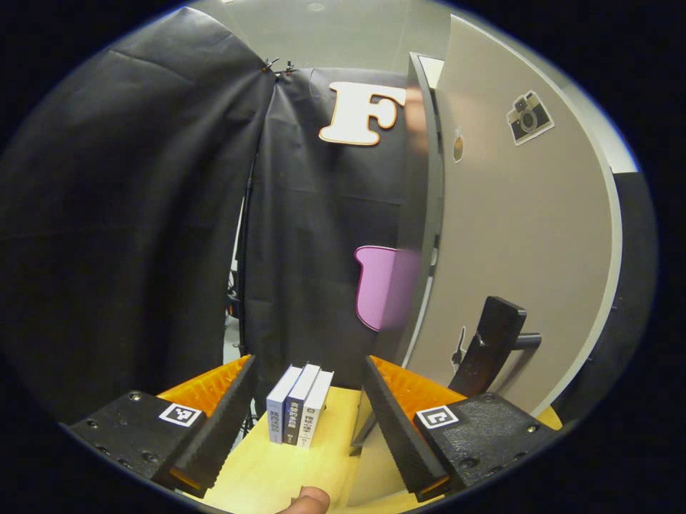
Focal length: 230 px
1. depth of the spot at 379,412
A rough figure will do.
About 9 centimeters.
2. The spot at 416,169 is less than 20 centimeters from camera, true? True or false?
false
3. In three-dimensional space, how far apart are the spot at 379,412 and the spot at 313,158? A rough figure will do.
They're about 69 centimeters apart.
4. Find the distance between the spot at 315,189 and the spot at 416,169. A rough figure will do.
About 34 centimeters.
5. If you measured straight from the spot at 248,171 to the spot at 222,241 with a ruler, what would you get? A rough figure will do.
It's about 24 centimeters.
